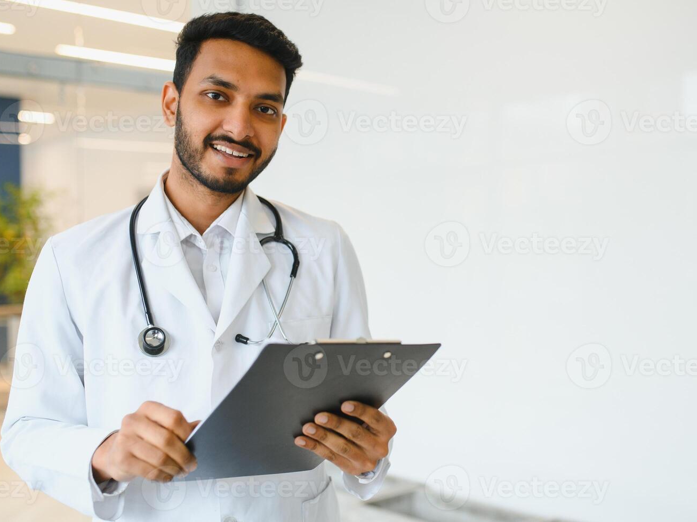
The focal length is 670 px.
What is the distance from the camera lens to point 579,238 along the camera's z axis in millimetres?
2039

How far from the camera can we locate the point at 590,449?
202 cm

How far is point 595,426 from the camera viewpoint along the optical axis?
2006mm

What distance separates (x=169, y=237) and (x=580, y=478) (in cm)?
147

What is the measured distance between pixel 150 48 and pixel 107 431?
252 centimetres

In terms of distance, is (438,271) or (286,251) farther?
(438,271)

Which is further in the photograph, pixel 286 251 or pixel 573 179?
pixel 573 179

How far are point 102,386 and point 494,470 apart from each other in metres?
1.47

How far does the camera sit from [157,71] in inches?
128

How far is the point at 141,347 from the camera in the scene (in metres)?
1.20

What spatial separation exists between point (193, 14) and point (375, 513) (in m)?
2.43

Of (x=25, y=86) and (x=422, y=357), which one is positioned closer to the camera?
(x=422, y=357)

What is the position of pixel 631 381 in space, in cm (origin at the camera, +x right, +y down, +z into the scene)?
(81, 34, 193)

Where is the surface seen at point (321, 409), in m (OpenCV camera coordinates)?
(-0.04, 0.22, 1.00)

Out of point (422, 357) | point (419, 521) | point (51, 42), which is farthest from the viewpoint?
point (51, 42)

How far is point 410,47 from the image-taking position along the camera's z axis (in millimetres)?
2525

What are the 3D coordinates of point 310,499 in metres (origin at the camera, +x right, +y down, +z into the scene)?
(-0.07, 0.46, 1.30)

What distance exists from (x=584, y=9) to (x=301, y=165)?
1387mm

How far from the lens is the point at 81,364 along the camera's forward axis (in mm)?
1252

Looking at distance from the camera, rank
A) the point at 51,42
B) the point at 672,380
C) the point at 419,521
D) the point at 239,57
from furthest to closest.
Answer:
1. the point at 51,42
2. the point at 419,521
3. the point at 672,380
4. the point at 239,57

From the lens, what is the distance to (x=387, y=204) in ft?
8.61

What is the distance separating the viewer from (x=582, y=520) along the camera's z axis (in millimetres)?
2047

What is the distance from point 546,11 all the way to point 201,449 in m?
1.78
